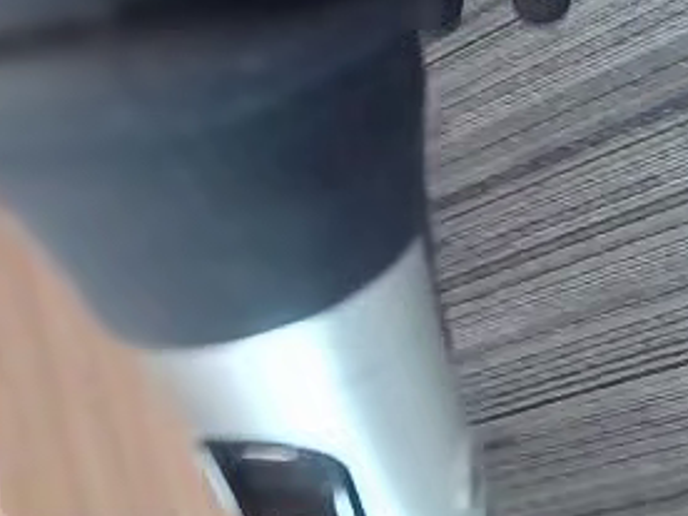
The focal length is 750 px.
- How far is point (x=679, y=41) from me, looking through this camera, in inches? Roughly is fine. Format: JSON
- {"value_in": 21}
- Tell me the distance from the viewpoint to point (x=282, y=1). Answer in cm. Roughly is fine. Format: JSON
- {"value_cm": 4}
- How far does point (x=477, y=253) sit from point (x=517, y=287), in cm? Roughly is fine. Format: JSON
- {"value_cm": 5}
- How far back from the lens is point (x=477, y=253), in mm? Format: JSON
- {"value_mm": 656}
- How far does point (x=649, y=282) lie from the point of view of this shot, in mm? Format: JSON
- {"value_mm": 576}
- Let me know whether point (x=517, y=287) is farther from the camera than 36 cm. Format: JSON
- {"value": true}
